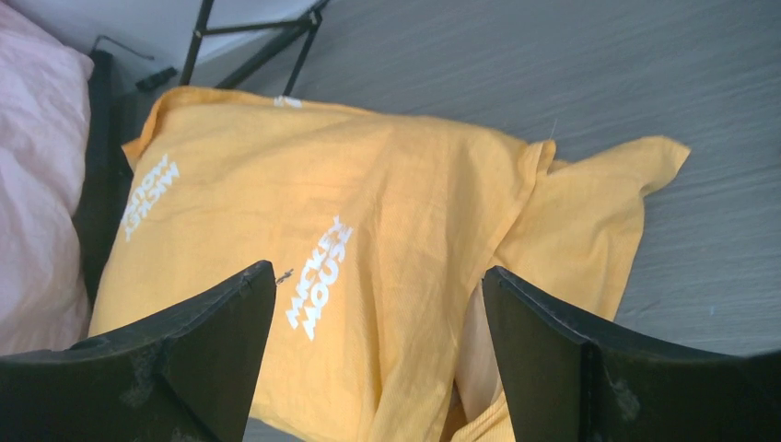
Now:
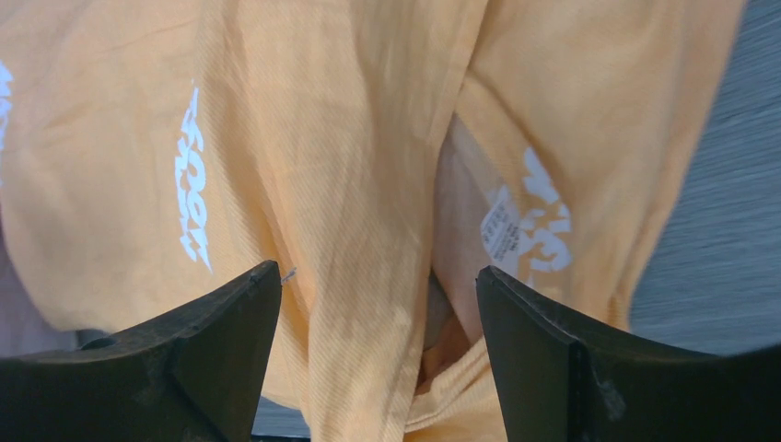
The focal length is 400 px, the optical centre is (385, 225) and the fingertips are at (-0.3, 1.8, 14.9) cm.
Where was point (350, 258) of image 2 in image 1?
[419, 345]
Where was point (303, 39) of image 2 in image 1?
[418, 219]
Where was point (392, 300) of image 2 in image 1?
[437, 377]
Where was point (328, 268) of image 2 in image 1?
[408, 347]
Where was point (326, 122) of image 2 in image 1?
[422, 264]
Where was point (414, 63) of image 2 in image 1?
[468, 243]
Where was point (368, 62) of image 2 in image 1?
[449, 238]
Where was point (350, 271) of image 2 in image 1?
[418, 352]
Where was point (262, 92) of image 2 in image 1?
[386, 239]
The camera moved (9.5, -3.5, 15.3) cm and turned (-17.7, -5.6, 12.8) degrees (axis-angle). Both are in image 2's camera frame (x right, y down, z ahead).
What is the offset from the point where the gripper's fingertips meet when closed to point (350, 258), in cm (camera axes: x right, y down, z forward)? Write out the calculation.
Same point in image 1: (419, 345)
Lens distortion: small
Without the rotation = (419, 345) rotated by (17.7, 5.6, -12.8) degrees = (468, 205)
Shift in x = 468 - 350 = 118 px
Pixels from centre = 468 - 385 = 83 px
Depth = (focal length · move right - pixels from centre · move ahead) / shift = (400 · 9.5 - 83 · 15.3) / 118 = (3800 - 1269.9) / 118 = 2530.1 / 118 = 21.4 cm
Right of the camera = (x - centre x) · depth / focal length = (350 - 385) · 21.4 / 400 = -1.9 cm
Down from the camera = (y - centre y) · depth / focal length = (258 - 225) · 21.4 / 400 = 1.8 cm
From the fingertips = (right, down, depth) - fingertips = (-1.9, 1.8, 21.4) - (-0.3, 1.8, 14.9) = (-1.6, 0.0, 6.5) cm
Would the fingertips close on that exact spot? no
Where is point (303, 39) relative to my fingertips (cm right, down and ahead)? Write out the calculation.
Same point in image 1: (418, 219)
Lens distortion: small
Without the rotation = (418, 219) rotated by (17.7, 5.6, -12.8) degrees = (444, 78)
Shift in x = 444 - 303 = 141 px
Pixels from centre = 444 - 385 = 59 px
Depth = (focal length · move right - pixels from centre · move ahead) / shift = (400 · 9.5 - 59 · 15.3) / 141 = (3800 - 902.7) / 141 = 2897.3 / 141 = 20.5 cm
Right of the camera = (x - centre x) · depth / focal length = (303 - 385) · 20.5 / 400 = -4.2 cm
Down from the camera = (y - centre y) · depth / focal length = (39 - 225) · 20.5 / 400 = -9.5 cm
From the fingertips = (right, down, depth) - fingertips = (-4.2, -9.5, 20.5) - (-0.3, 1.8, 14.9) = (-3.9, -11.3, 5.6) cm
Would the fingertips close on that exact spot? no
